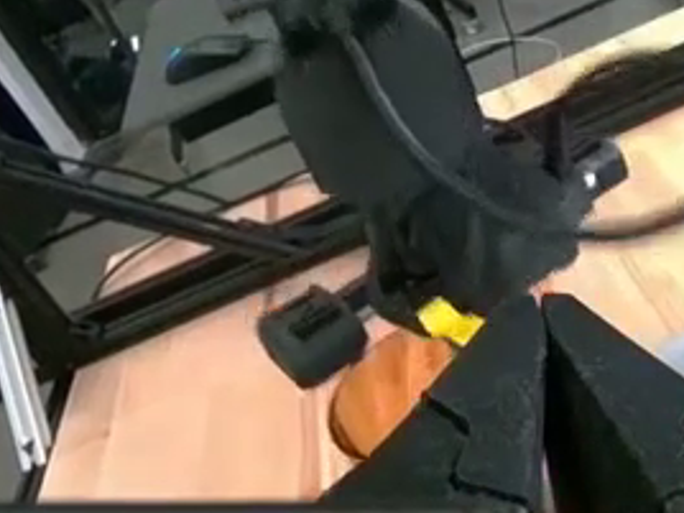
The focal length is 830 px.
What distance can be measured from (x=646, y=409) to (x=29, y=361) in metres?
0.74

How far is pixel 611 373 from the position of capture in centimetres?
7.9

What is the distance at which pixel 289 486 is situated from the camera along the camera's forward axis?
1.837 feet

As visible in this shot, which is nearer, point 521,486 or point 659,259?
point 521,486

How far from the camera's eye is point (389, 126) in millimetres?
269

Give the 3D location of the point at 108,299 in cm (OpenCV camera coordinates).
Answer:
(-21.3, 3.8, 82.1)

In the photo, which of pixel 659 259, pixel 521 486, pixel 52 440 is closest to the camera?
pixel 521 486

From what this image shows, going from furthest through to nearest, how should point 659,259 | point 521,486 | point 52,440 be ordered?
point 52,440
point 659,259
point 521,486

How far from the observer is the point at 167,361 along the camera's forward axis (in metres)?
0.74

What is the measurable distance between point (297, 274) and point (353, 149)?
475mm

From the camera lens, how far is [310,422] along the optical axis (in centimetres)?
59.9

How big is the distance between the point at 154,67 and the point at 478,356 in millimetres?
1185

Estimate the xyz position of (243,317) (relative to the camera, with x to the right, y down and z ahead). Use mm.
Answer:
(-80, 51, 738)

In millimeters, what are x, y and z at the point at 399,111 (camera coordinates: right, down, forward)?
(19, -48, 270)

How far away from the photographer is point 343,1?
25.8 cm

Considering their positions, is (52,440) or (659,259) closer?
(659,259)

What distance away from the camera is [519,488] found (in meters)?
0.06

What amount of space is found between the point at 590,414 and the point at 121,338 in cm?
73.9

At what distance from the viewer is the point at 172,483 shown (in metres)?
0.61

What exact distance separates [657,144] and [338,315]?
43.1 centimetres

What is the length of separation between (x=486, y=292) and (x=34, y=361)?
56.0 cm

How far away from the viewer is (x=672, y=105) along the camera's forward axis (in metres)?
0.70
